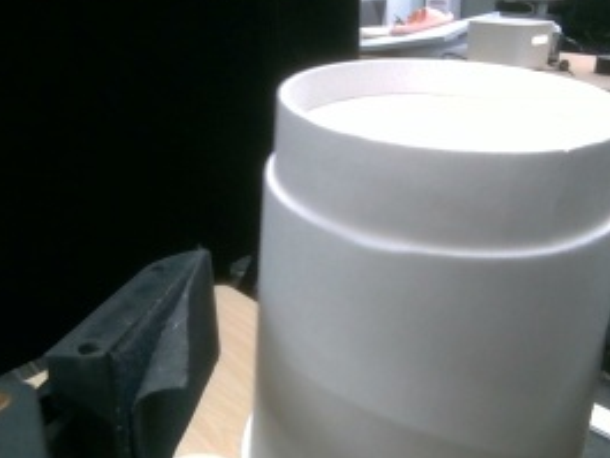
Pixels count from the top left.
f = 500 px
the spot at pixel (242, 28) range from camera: 143.2 cm.
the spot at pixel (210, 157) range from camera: 148.2 cm.
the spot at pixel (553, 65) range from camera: 157.2 cm.
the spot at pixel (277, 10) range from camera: 137.4 cm.
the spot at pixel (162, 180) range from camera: 139.8 cm.
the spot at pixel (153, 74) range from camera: 131.1 cm.
